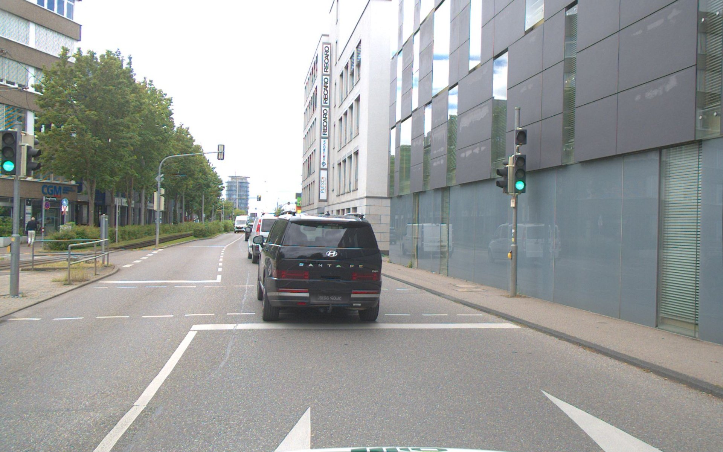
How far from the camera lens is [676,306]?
9.66 metres

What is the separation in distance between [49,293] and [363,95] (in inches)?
1061

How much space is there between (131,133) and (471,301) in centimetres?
4161

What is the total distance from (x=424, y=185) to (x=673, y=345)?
15958 mm

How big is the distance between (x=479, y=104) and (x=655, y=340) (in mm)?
10533

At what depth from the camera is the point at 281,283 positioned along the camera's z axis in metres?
8.56

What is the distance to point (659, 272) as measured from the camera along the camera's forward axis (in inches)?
396

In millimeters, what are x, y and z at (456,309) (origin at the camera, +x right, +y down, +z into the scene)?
(1803, 1675, 12273)

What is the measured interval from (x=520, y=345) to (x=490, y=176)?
9148 millimetres

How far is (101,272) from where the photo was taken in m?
18.9

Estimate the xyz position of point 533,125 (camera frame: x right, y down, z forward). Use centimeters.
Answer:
(391, -218, 1431)

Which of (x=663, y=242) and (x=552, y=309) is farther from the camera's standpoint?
(x=552, y=309)

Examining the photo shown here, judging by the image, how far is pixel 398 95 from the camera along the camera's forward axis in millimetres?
28696

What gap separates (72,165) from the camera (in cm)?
4009

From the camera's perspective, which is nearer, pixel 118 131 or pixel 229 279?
pixel 229 279

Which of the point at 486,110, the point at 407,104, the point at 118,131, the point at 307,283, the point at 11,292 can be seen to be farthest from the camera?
the point at 118,131

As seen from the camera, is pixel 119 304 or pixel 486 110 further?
pixel 486 110

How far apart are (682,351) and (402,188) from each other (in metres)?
20.0

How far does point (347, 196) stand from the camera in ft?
143

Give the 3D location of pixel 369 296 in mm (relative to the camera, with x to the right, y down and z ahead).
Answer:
(23, 1037, 8893)

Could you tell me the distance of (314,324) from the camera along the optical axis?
9299 mm

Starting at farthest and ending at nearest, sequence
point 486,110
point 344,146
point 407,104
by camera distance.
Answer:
1. point 344,146
2. point 407,104
3. point 486,110

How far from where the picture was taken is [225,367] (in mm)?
6781
